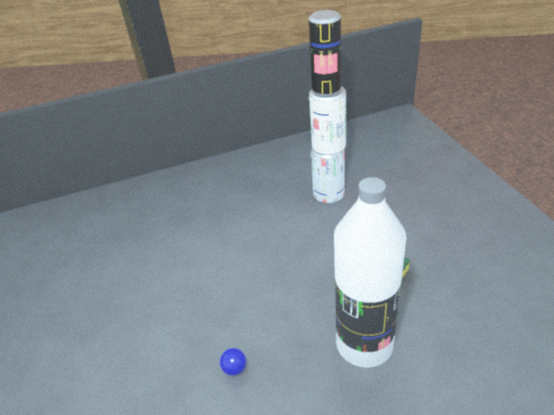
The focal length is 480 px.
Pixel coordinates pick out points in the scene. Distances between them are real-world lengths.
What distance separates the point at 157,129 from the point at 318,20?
482 millimetres

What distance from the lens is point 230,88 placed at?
108.7cm

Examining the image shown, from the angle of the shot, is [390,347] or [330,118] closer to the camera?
[390,347]

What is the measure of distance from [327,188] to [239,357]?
0.41 meters

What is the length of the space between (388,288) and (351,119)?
0.73 m

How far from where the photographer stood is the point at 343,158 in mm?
946

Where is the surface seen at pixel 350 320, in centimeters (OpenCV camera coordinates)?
(10.0, 15.4, 65.3)

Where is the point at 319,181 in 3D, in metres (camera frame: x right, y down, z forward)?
(0.087, -0.052, 0.970)

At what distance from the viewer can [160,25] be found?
2058mm

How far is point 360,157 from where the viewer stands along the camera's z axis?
3.665ft

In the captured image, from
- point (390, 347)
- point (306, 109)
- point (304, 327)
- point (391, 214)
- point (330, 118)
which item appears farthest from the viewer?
point (306, 109)

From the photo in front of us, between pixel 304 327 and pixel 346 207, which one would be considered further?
pixel 346 207

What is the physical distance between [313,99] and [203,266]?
0.37 metres

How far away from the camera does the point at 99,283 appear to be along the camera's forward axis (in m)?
0.89

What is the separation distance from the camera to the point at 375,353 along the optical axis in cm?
69.0

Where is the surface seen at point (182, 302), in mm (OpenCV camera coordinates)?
(-166, 166, 840)

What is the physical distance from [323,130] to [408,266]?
0.29 m

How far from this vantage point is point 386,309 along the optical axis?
63.0 cm

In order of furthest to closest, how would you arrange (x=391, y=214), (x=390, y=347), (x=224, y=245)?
(x=224, y=245), (x=390, y=347), (x=391, y=214)

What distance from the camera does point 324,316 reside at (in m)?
0.79

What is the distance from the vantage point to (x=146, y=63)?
2.14m

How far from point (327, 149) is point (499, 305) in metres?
0.40

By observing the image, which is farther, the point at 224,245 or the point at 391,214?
the point at 224,245
